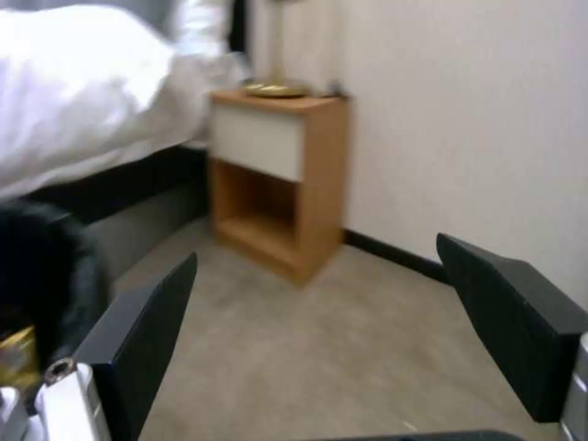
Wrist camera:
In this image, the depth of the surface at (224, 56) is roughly 45 inches.
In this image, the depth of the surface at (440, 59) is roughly 35 inches.
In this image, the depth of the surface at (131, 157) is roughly 34 inches.
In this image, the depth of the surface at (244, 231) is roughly 44 inches.
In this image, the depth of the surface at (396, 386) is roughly 28 inches.
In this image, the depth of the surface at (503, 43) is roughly 31 inches.
